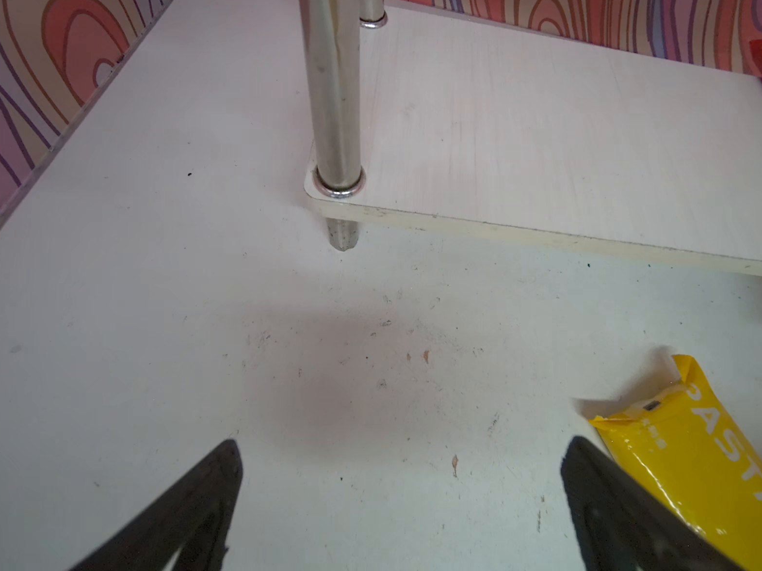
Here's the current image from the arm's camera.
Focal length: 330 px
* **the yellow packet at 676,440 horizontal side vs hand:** Right.
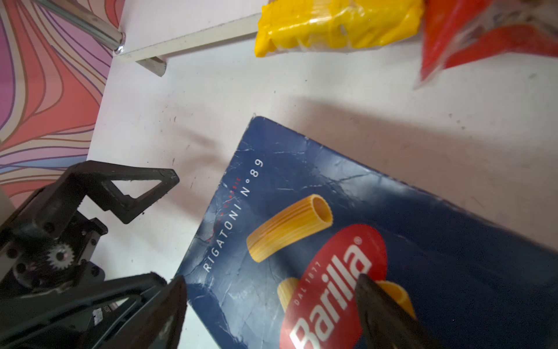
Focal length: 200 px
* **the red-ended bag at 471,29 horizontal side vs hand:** Right.
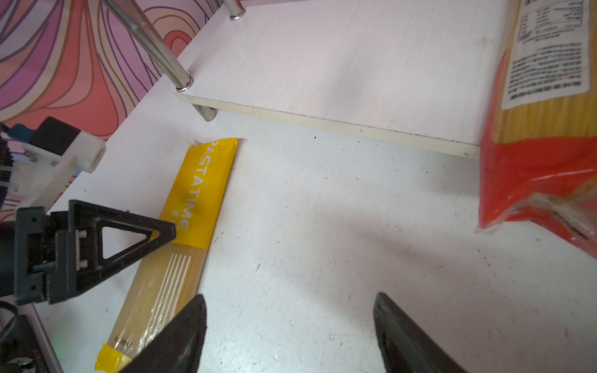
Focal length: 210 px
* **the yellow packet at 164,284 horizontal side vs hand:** Left.
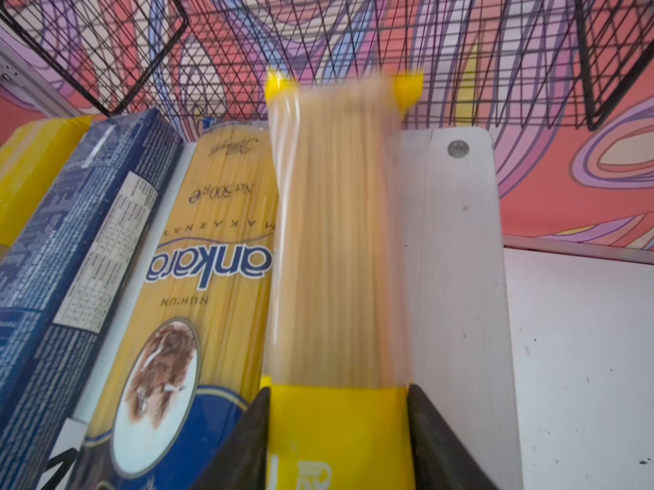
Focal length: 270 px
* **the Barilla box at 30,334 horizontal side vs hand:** Left.
